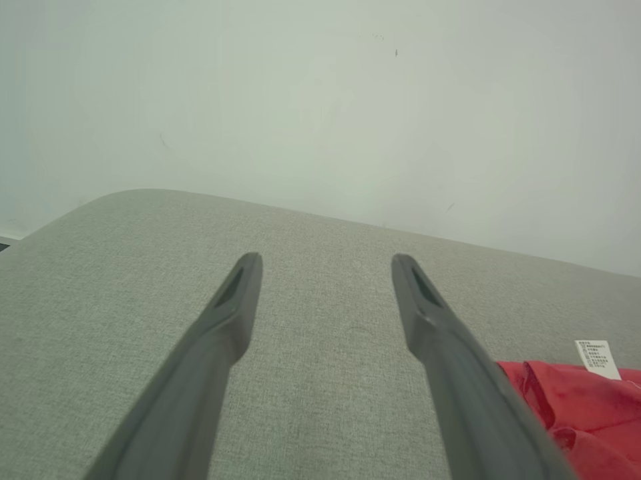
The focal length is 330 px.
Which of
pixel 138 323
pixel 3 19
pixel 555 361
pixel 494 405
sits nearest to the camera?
pixel 494 405

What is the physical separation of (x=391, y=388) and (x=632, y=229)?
756 mm

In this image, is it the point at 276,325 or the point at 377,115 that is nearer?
the point at 276,325

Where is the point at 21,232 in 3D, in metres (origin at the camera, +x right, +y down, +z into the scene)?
(-0.708, -0.019, 0.734)

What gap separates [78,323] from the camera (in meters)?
0.24

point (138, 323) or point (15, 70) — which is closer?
point (138, 323)

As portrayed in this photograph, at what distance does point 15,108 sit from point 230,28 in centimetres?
46.5

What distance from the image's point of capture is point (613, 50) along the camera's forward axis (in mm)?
534

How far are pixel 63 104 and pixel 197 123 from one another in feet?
0.87

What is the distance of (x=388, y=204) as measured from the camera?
669mm

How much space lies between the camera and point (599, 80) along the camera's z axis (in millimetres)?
554

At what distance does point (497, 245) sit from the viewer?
0.70 m

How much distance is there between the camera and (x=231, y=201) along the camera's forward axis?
0.50 meters

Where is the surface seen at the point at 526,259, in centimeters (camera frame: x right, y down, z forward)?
(30.2, 2.9, 47.3)

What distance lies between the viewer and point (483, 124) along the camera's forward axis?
59.5 centimetres

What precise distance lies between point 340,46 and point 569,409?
22.58 inches

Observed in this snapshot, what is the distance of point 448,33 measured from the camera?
538mm

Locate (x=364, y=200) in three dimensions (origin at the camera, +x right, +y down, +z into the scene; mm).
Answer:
(91, -81, 666)

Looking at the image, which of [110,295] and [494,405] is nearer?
[494,405]

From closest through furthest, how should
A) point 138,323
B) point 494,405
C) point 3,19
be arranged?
point 494,405 → point 138,323 → point 3,19

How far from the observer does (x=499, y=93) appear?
1.875ft

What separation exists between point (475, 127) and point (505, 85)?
0.08 meters

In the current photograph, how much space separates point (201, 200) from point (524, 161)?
587 millimetres
